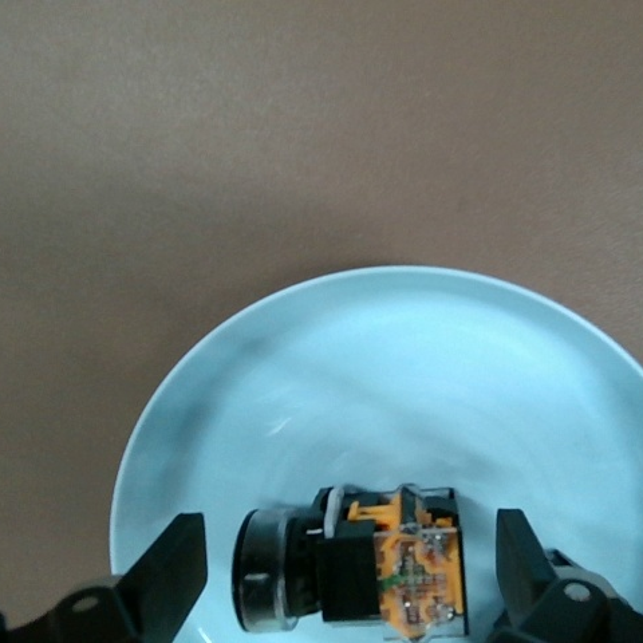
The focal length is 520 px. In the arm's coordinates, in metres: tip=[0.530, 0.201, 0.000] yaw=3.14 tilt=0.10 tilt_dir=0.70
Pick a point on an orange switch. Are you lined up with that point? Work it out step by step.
Orange switch: pixel (354, 574)
Where the gripper would land: (353, 523)
Error right in the image ≈ 0.003 m
Error up in the image ≈ -0.005 m
Image right, in the arm's axes = (cos(yaw), sin(yaw)) = (cos(3.14), sin(3.14)) = (-1.000, 0.002)
Image up, in the arm's axes = (-sin(yaw), cos(yaw)) = (-0.002, -1.000)
Move = error right · image right + error up · image up = 0.003 · (-1.000, 0.002) + (-0.005) · (-0.002, -1.000) = (-0.003, 0.005) m
Target = tip + move = (0.530, 0.201) + (-0.003, 0.005) = (0.527, 0.206) m
Length of the move = √((-0.003)² + 0.005²) = 0.006 m
Lined up (within 0.02 m)? 0.006 < 0.02, so yes
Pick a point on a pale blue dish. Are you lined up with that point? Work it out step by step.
Pale blue dish: pixel (422, 361)
Where the gripper would land: (353, 523)
Error right in the image ≈ 0.023 m
Error up in the image ≈ 0.051 m
Image right, in the arm's axes = (cos(yaw), sin(yaw)) = (cos(3.14), sin(3.14)) = (-1.000, 0.002)
Image up, in the arm's axes = (-sin(yaw), cos(yaw)) = (-0.002, -1.000)
Move = error right · image right + error up · image up = 0.023 · (-1.000, 0.002) + 0.051 · (-0.002, -1.000) = (-0.023, -0.051) m
Target = tip + move = (0.530, 0.201) + (-0.023, -0.051) = (0.507, 0.150) m
Length of the move = √((-0.023)² + (-0.051)²) = 0.056 m
Lined up (within 0.02 m)? 0.056 ≥ 0.02, so no
